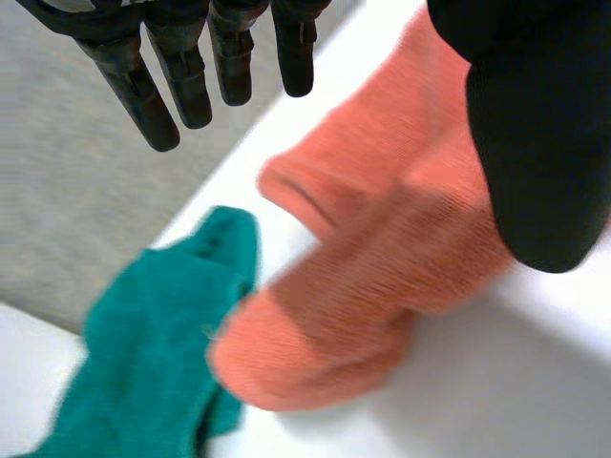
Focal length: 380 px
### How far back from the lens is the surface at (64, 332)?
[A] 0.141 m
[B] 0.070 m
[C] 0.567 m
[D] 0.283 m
[C] 0.567 m

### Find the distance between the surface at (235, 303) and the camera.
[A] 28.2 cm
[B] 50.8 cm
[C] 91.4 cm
[A] 28.2 cm

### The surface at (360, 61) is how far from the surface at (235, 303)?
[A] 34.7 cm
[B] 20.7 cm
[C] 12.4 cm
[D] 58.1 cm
[A] 34.7 cm

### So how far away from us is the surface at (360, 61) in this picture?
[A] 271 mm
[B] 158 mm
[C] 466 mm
[C] 466 mm

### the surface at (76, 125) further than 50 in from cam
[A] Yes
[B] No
[B] No

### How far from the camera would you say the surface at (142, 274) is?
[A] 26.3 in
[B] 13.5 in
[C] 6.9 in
[B] 13.5 in

